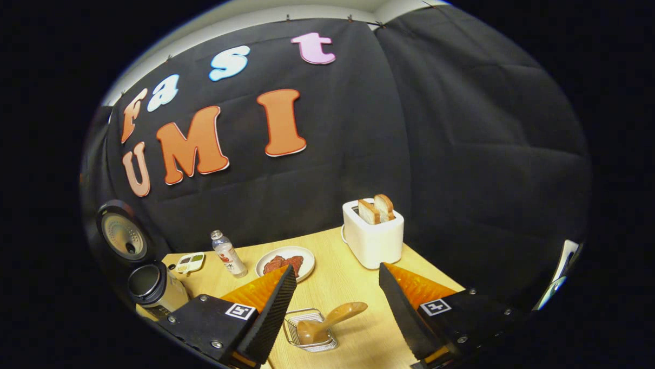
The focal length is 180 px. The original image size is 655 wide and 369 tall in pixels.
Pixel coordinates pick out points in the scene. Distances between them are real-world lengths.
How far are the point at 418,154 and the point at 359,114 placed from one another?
0.323m

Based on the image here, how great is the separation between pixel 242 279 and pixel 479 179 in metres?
0.891

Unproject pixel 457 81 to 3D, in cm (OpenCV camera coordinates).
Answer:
(47.6, -44.9, 39.5)

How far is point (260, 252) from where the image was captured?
22.97 inches

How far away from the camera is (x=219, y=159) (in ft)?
1.874

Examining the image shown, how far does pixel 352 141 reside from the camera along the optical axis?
0.685 metres

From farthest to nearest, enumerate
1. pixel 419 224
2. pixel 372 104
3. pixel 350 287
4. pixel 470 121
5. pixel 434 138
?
pixel 419 224
pixel 372 104
pixel 434 138
pixel 470 121
pixel 350 287

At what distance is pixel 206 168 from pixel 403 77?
3.153 ft

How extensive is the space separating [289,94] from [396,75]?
520mm

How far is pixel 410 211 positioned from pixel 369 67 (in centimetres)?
82.1

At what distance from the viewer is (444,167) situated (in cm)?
57.9

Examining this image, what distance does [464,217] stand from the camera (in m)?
0.521

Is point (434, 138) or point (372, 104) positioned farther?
point (372, 104)

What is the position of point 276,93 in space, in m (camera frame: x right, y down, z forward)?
(-0.200, -0.400, 0.570)

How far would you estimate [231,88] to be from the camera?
512mm

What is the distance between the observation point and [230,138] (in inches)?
22.32

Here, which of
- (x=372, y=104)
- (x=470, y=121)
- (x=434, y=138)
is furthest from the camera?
(x=372, y=104)

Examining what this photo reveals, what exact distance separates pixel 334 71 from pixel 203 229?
3.178 ft

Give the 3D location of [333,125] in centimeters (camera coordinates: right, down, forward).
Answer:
(2.2, -26.2, 65.3)

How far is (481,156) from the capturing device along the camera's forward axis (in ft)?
1.383

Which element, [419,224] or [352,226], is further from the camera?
[419,224]

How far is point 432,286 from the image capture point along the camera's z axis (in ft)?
0.263

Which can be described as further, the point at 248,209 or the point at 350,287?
the point at 248,209
